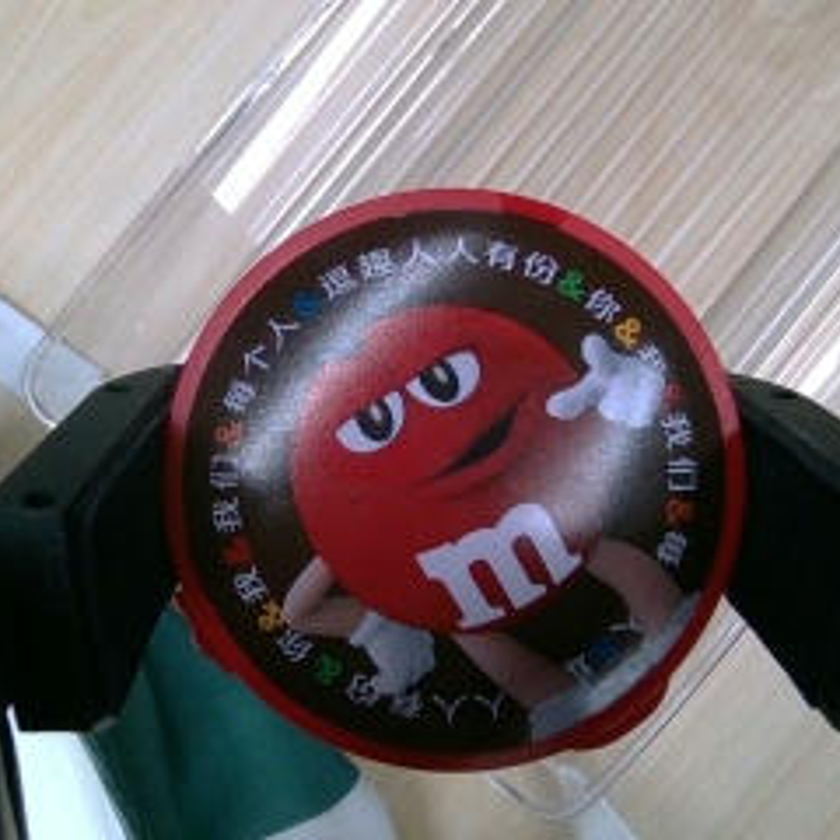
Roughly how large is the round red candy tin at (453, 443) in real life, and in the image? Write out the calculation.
Actual span ≈ 5.7 cm
Opposite edges: (453, 190), (453, 768)
Span in pixels = 768 − 190 = 578 px
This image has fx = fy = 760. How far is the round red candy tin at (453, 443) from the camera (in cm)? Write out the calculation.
Depth = focal length × actual span ÷ span in pixels = 760 × 5.7 ÷ 578 = 7.5 cm
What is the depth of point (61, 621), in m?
0.068
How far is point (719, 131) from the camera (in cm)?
24.4
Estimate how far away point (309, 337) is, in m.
0.074
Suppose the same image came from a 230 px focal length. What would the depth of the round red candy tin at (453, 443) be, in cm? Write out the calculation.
Depth = focal length × actual span ÷ span in pixels = 230 × 5.7 ÷ 578 = 2.3 cm
